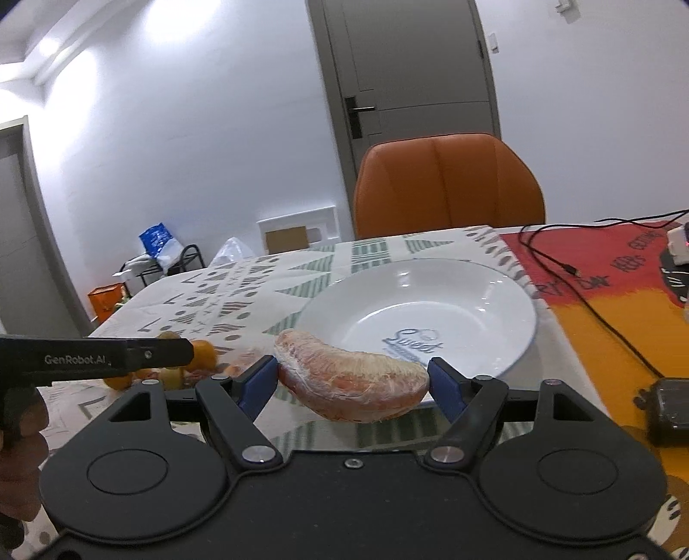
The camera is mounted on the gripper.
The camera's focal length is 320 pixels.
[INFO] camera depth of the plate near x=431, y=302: 0.32 m
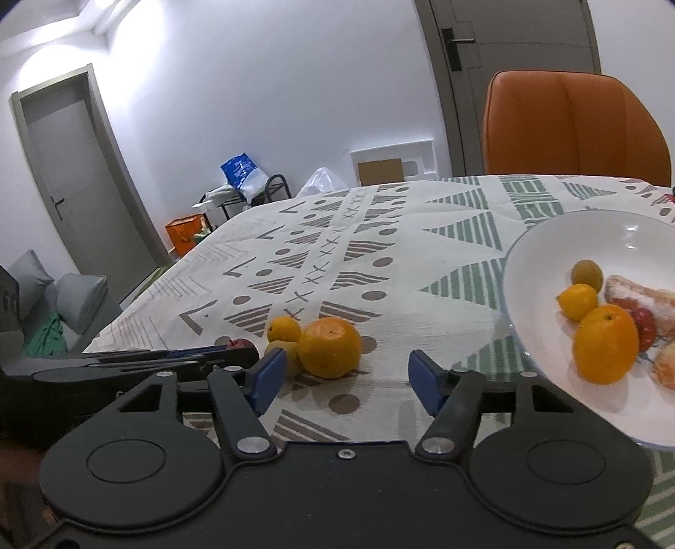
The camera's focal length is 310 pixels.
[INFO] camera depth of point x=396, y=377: 0.18 m
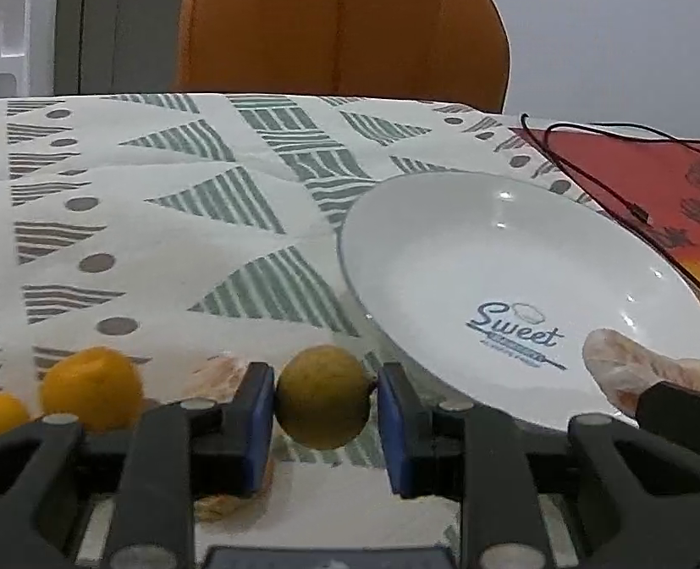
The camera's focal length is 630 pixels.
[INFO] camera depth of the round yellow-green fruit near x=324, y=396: 0.13 m
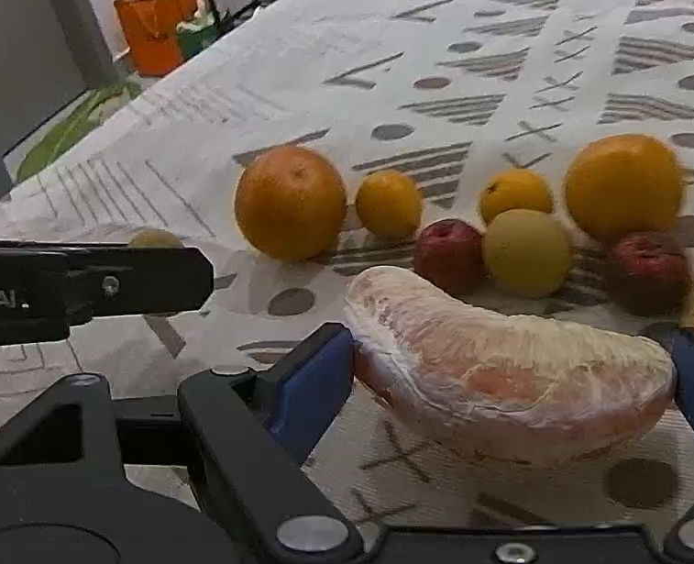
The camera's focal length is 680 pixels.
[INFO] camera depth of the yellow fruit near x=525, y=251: 0.20 m
